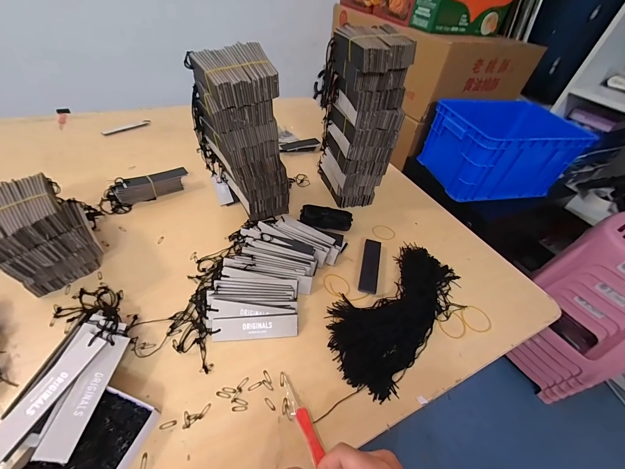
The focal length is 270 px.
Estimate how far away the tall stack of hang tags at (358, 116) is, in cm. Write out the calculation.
Edges: (374, 26), (342, 208)
True size ≈ 38.9 cm
Apparent size = √((374 - 342)² + (208 - 26)²) = 185 px
Distance from the camera = focal length × true size / apparent size = 270 × 38.9 / 185 = 56.8 cm
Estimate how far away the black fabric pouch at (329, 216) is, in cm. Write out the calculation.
Edges: (300, 213), (352, 221)
True size ≈ 11.5 cm
Apparent size = √((352 - 300)² + (221 - 213)²) = 53 px
Distance from the camera = focal length × true size / apparent size = 270 × 11.5 / 53 = 58.6 cm
